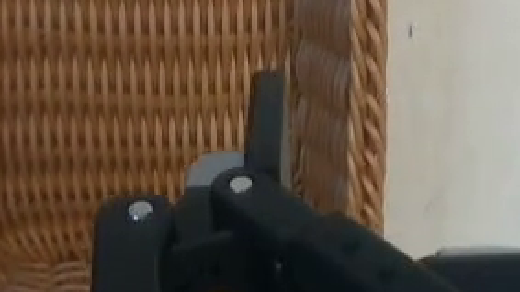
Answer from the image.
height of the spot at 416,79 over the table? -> 0 mm
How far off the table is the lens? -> 407 mm
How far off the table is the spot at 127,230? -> 261 mm
